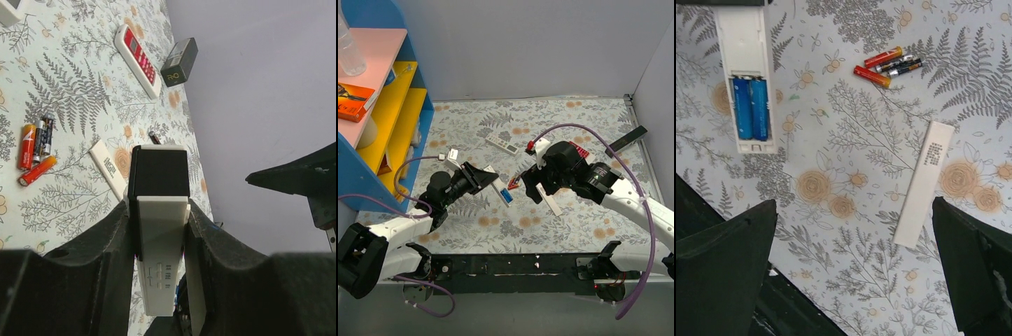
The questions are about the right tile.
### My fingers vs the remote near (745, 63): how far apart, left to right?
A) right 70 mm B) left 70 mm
B

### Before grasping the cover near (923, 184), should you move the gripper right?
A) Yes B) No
A

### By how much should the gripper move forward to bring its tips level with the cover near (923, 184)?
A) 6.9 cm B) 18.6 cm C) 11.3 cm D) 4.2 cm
C

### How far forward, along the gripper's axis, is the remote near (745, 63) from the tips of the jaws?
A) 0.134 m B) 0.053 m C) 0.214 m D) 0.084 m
D

